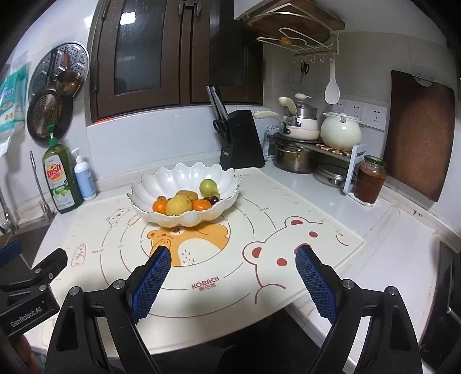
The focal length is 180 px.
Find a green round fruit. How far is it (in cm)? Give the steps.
Position in the image: (209, 187)
Opposite edges: (199, 188), (217, 188)
Apparent span = 217 - 199 = 18 px
True span ≈ 4.7 cm
Distance from the camera = focal length × true span / apparent span = 180 × 4.7 / 18 = 47.0 cm
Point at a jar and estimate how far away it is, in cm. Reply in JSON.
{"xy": [372, 172], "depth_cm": 42.0}
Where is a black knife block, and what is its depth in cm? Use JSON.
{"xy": [244, 151], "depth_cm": 63.9}
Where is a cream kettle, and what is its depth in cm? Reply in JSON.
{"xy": [340, 130], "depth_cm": 48.6}
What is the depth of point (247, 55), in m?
0.63
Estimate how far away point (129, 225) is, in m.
0.38
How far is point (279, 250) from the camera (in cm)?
31.8
